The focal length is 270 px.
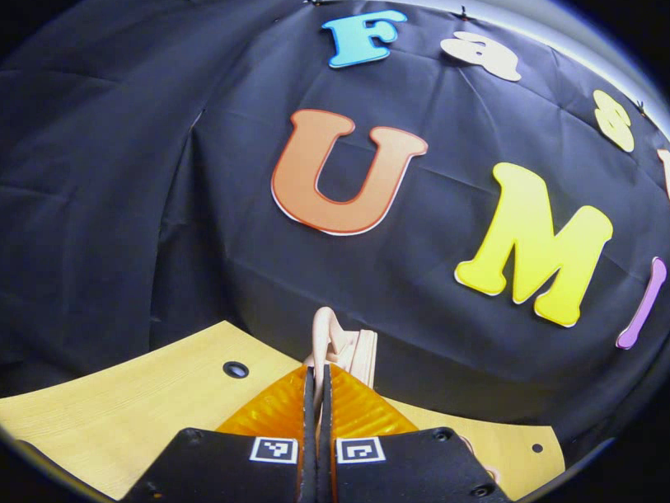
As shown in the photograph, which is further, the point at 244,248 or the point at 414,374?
the point at 244,248

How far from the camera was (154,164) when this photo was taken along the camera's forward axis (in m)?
0.46

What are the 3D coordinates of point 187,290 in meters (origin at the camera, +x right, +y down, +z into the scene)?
(-0.380, 0.115, 0.592)

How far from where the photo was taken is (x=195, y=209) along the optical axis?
0.55m

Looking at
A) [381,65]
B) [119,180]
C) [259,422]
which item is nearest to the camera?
[259,422]

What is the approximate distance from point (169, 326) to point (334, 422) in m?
0.72

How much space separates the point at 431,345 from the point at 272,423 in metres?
0.45

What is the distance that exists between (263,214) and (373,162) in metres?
0.26

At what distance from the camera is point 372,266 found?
483 mm

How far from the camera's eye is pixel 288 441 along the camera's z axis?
0.06 meters

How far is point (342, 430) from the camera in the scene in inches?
2.94

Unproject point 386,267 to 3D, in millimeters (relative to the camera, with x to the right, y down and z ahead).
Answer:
(95, 34, 477)

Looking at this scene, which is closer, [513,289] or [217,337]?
[513,289]

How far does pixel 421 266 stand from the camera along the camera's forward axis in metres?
0.46

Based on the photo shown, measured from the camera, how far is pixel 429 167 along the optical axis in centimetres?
45.2

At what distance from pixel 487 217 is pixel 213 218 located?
22.63 inches

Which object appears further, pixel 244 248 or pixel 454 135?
pixel 244 248

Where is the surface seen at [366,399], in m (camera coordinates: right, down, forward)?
(0.015, 0.075, 0.099)

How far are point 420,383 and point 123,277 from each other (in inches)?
28.69

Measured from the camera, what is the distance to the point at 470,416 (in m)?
0.44

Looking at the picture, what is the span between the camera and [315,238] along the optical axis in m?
0.51

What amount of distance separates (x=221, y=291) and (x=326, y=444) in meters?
0.58

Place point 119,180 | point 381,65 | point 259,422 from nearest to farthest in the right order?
1. point 259,422
2. point 119,180
3. point 381,65
